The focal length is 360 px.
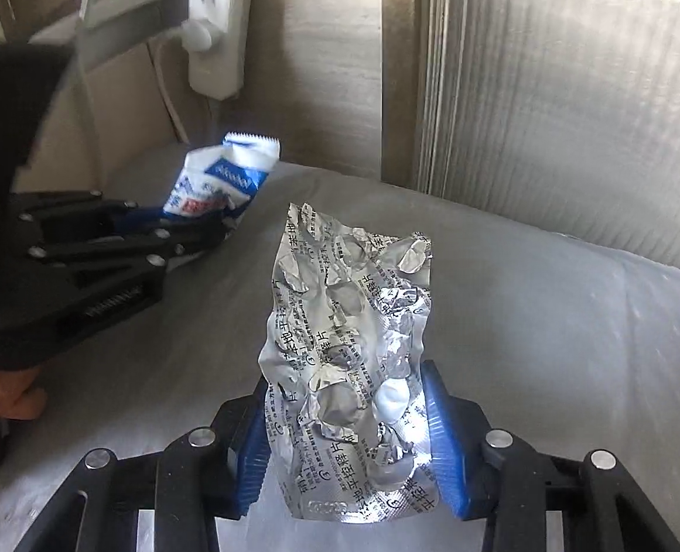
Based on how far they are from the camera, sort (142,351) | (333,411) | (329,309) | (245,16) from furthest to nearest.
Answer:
1. (245,16)
2. (142,351)
3. (329,309)
4. (333,411)

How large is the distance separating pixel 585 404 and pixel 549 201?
19.0cm

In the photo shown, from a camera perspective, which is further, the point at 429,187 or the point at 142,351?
the point at 429,187

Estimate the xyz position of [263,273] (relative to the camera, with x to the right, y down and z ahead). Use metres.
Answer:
(-0.040, -0.002, 0.188)

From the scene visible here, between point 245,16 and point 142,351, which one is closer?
point 142,351

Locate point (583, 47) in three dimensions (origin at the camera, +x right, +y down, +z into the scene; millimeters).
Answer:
(159, -151, 162)

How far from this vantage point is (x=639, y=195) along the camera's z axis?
0.21m

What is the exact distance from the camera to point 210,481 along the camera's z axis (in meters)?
0.06

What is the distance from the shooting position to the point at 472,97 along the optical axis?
23.0cm

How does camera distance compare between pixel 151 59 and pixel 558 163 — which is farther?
pixel 151 59

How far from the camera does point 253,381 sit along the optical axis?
0.492 feet

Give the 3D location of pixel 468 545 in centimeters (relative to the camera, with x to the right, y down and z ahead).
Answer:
(4.7, 10.1, 10.1)

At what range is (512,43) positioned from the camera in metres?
0.18

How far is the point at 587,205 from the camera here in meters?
0.25

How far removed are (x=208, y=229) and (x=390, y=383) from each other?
0.432ft

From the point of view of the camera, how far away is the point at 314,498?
0.309 feet

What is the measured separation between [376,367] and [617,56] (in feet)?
0.81

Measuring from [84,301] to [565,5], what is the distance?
0.30 metres

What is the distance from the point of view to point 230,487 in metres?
0.06

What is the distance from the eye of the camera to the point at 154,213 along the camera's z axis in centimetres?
18.0

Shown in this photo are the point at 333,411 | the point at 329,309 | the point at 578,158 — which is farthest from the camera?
the point at 578,158

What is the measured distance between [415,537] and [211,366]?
0.11 m

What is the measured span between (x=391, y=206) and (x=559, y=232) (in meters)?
0.17
